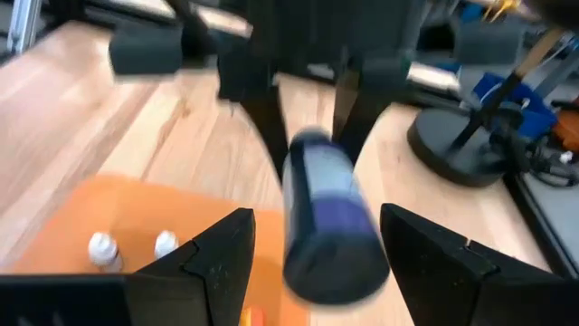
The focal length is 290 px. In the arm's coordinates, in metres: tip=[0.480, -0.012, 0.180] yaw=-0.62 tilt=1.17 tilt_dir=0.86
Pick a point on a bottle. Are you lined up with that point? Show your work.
Bottle: pixel (103, 250)
Where the gripper would land if lowered straight down: (319, 212)
Offset right in the image ≈ -0.126 m
Offset up in the image ≈ 0.045 m, ignoring height (the point only appears below the landing spot because of the viewpoint)
Image right, in the arm's axes = (cos(yaw), sin(yaw)) = (cos(-0.62), sin(-0.62)) = (0.814, -0.581)
Image up, in the arm's axes = (-sin(yaw), cos(yaw)) = (0.581, 0.814)
Move = offset right × image right + offset up × image up = -0.126 × (0.814, -0.581) + 0.045 × (0.581, 0.814) = (-0.076, 0.110) m
Goal = tip + move = (0.480, -0.012) + (-0.076, 0.110) = (0.404, 0.098) m
Length of the move = √((-0.076)² + 0.110²) = 0.134 m
Lined up (within 0.02 m)? 0.134 ≥ 0.02, so no
